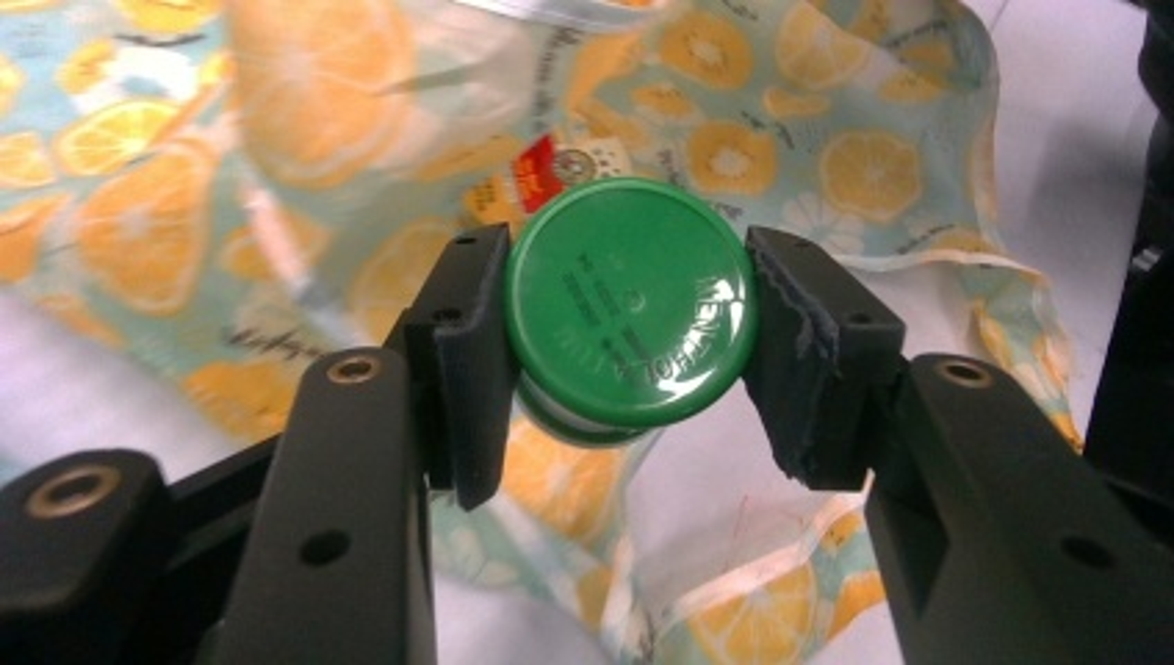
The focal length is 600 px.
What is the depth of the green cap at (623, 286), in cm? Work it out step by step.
True size ≈ 3.7 cm
Opposite edges: (578, 185), (683, 420)
Size in pixels = √((683 − 578)² + (420 − 185)²) = 257 px
Distance from the camera = focal length × true size ÷ size in pixels = 600 × 3.7 ÷ 257 = 8.6 cm
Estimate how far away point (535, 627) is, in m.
0.193
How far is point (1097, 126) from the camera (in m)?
0.324
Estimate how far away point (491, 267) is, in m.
0.085
